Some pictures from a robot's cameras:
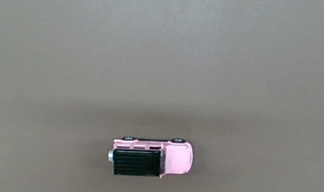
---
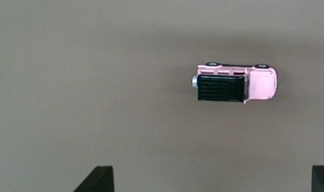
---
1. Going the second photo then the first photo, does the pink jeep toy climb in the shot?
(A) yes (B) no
(B)
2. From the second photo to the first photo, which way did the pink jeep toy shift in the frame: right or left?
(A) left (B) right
(A)
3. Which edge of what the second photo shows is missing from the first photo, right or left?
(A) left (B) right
(A)
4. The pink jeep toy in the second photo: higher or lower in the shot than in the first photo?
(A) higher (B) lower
(A)
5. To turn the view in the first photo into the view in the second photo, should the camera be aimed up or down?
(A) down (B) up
(A)
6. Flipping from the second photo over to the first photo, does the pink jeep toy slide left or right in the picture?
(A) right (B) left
(B)
